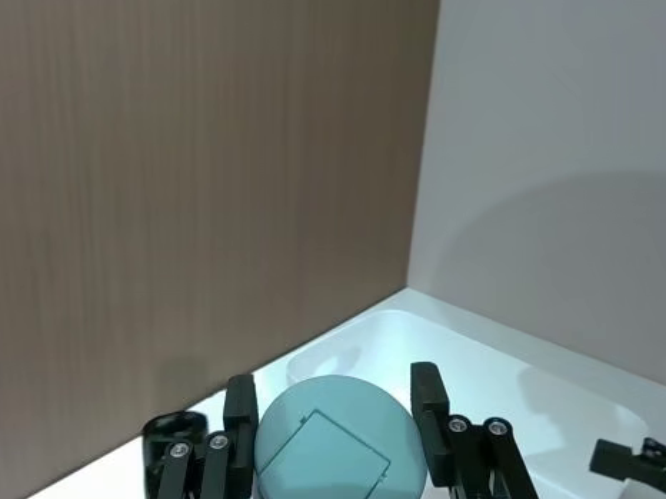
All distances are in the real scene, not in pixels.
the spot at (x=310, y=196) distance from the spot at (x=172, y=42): 28 centimetres
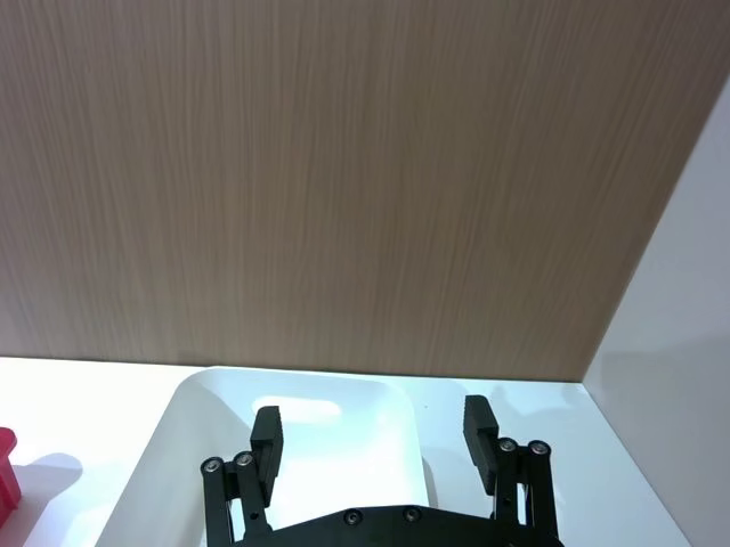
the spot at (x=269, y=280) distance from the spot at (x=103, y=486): 24 centimetres
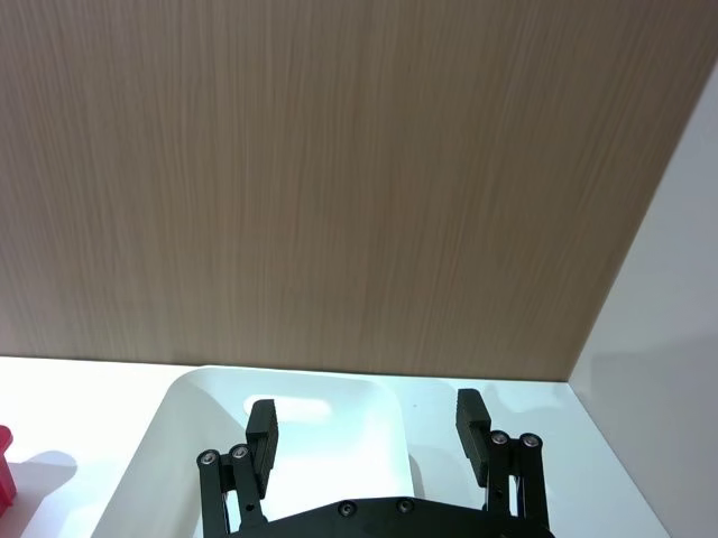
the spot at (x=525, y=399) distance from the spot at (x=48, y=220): 58 centimetres
